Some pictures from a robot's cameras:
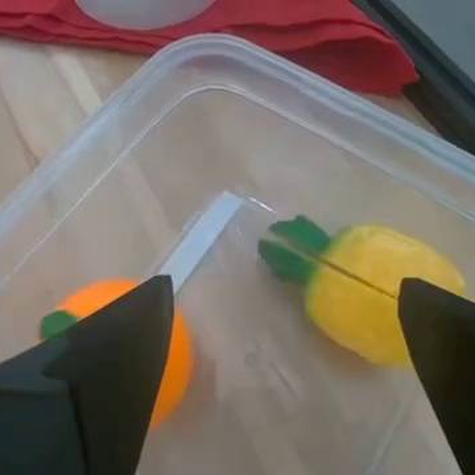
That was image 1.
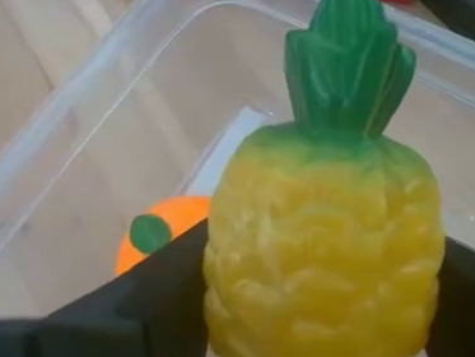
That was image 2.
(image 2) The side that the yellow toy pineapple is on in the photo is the right.
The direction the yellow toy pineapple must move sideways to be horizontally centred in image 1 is left.
